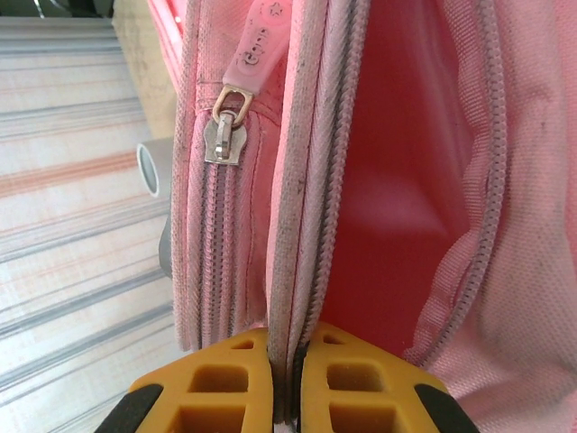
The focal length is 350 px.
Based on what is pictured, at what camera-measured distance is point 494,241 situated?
0.106 metres

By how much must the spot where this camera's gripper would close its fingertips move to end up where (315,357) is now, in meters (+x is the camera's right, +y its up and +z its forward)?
(0.004, 0.006, -0.021)

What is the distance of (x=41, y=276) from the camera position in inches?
23.23

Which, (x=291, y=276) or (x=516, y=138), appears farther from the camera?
(x=516, y=138)

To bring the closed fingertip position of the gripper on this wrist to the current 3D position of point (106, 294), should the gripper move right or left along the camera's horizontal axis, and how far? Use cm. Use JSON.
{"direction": "left", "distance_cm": 33.6}

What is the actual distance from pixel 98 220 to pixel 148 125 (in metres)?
0.212

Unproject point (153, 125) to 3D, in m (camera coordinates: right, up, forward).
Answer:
(-0.245, 0.161, 0.628)

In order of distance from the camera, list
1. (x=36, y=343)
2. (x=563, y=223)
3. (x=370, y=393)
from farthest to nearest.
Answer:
(x=36, y=343) → (x=563, y=223) → (x=370, y=393)

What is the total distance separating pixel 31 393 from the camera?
1.852ft

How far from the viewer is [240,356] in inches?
2.89

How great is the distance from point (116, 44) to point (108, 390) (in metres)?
0.656

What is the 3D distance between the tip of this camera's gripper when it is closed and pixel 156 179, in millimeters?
431

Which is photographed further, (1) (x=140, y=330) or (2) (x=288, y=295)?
(1) (x=140, y=330)

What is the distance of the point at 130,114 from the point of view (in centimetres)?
69.6

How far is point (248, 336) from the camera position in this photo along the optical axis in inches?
3.26

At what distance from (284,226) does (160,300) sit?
0.682m

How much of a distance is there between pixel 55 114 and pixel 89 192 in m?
0.151

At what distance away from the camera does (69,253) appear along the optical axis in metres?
0.616

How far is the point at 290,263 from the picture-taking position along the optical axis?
7.5 centimetres

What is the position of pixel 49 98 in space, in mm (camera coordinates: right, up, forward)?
(-432, 210, 625)

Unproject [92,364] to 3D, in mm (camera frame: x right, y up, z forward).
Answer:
(-348, -263, 614)

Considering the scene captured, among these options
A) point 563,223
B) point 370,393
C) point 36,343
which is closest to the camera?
point 370,393

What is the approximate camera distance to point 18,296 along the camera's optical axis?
1.872 ft

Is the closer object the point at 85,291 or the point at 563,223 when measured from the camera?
the point at 563,223

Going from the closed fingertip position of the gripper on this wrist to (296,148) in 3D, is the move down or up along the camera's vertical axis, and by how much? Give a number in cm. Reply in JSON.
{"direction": "up", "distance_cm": 4.9}

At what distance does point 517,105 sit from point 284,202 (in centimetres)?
7.7

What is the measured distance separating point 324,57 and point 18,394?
0.728m
